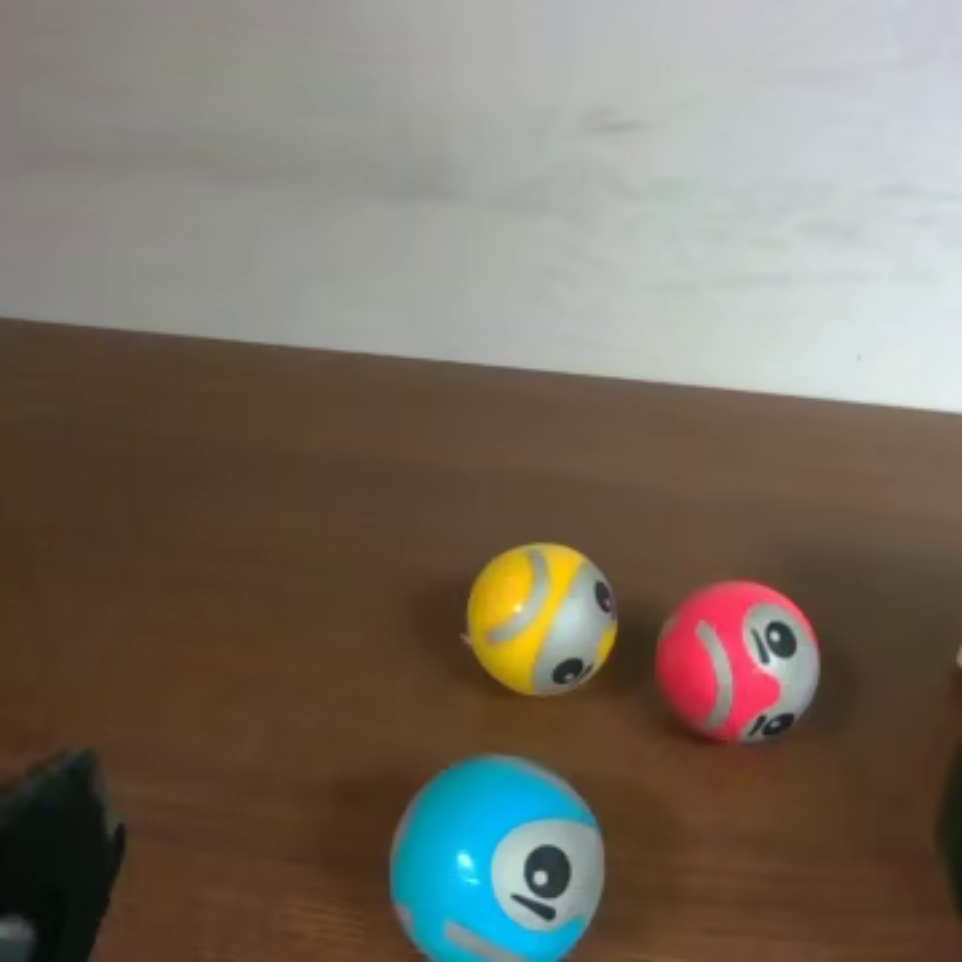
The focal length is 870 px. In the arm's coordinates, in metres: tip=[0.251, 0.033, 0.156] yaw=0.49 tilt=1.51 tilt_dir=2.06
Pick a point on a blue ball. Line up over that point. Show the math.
Blue ball: pixel (501, 856)
Going straight down, the gripper lands: below the image
Offset right in the image ~ -0.002 m
Offset up in the image ~ 0.077 m
Image right, in the arm's axes = (cos(yaw), sin(yaw)) = (cos(0.49), sin(0.49)) = (0.882, 0.471)
Image up, in the arm's axes = (-sin(yaw), cos(yaw)) = (-0.471, 0.882)
Move = offset right * image right + offset up * image up = -0.002 * (0.882, 0.471) + 0.077 * (-0.471, 0.882) = (-0.038, 0.067) m
Target = tip + move = (0.251, 0.033) + (-0.038, 0.067) = (0.213, 0.100) m
Distance to move = sqrt((-0.038)**2 + 0.067**2) = 0.077 m
Already lined up (within 0.02 m)? 0.077 >= 0.02, so no
